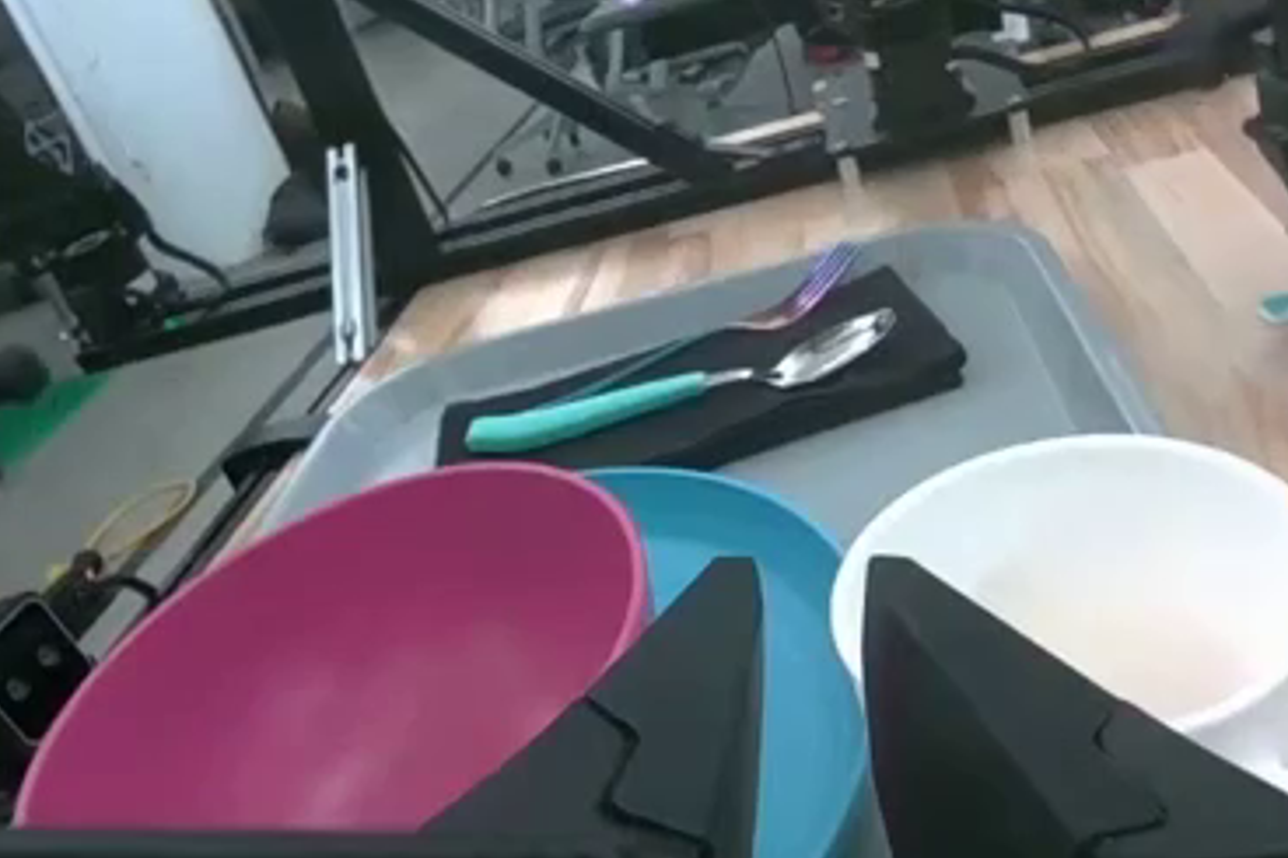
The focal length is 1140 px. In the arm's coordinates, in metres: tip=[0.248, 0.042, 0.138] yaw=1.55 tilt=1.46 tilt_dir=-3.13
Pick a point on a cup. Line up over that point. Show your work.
Cup: at (1118, 611)
Spot straight below the gripper: below the image
Gap right in the image ≈ 0.055 m
Gap up in the image ≈ 0.105 m
Image right, in the arm's axes = (cos(yaw), sin(yaw)) = (cos(1.55), sin(1.55)) = (0.021, 1.000)
Image up, in the arm's axes = (-sin(yaw), cos(yaw)) = (-1.000, 0.021)
Move = gap right × image right + gap up × image up = 0.055 × (0.021, 1.000) + 0.105 × (-1.000, 0.021) = (-0.104, 0.057) m
Target = tip + move = (0.248, 0.042) + (-0.104, 0.057) = (0.144, 0.099) m
Distance to move = √((-0.104)² + 0.057²) = 0.119 m
Lined up before moving (within 0.02 m)? 0.119 ≥ 0.02, so no
